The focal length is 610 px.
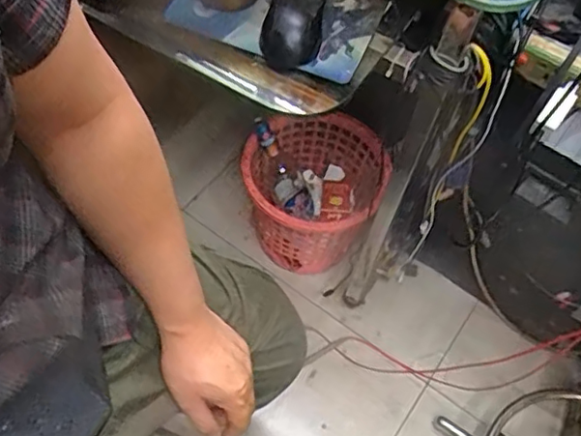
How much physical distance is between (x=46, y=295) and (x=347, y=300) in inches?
33.60

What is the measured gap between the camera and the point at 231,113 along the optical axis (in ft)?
4.212

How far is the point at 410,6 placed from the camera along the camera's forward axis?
66.8 cm

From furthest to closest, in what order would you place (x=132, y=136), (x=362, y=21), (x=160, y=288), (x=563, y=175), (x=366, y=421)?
(x=366, y=421), (x=563, y=175), (x=362, y=21), (x=160, y=288), (x=132, y=136)

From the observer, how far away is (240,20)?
679mm

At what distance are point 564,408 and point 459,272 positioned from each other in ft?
0.993

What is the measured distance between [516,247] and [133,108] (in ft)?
2.546

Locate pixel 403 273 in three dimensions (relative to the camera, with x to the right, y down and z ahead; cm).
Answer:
(22.9, 11.2, 125.0)

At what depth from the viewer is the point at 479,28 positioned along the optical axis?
0.737 metres

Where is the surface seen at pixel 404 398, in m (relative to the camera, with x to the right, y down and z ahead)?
(0.210, 0.333, 1.139)

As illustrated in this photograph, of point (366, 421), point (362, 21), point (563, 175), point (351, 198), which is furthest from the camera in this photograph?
point (351, 198)

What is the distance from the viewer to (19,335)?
0.392m

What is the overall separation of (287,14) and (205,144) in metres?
0.716

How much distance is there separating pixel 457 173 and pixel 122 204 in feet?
1.970

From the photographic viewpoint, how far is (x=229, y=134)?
51.28 inches

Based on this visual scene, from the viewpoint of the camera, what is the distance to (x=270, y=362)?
2.269 ft

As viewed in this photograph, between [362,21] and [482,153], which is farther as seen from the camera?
[482,153]

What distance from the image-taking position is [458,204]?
1.023 meters

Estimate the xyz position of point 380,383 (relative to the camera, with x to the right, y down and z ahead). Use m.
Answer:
(0.169, 0.311, 1.159)

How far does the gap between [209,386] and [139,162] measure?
0.237 m

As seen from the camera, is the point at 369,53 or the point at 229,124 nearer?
the point at 369,53

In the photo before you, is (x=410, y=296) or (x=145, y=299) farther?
(x=410, y=296)

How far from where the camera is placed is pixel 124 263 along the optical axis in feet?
1.781
